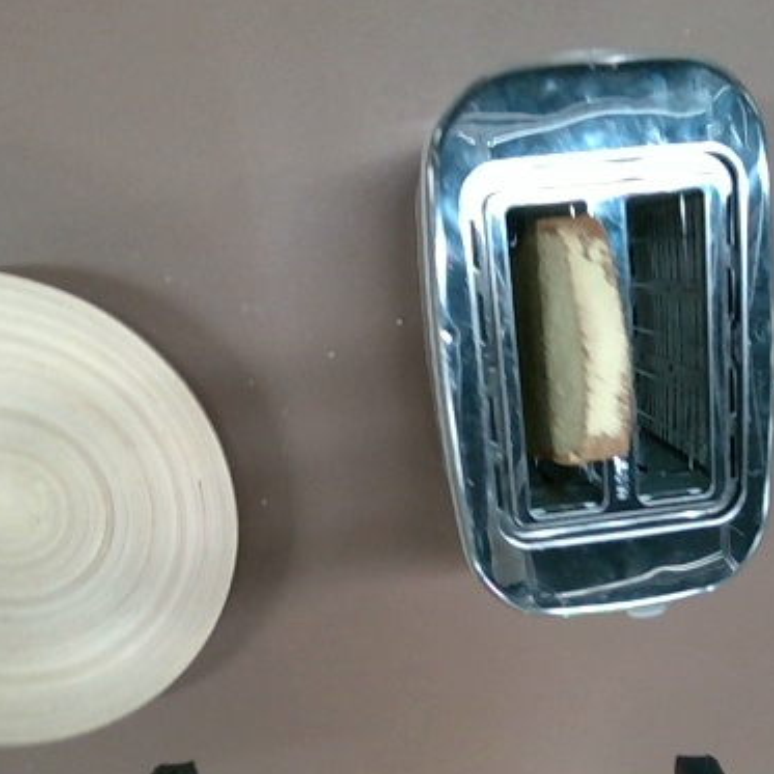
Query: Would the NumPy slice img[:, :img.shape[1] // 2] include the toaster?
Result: no
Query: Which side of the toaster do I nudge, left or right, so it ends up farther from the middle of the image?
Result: left
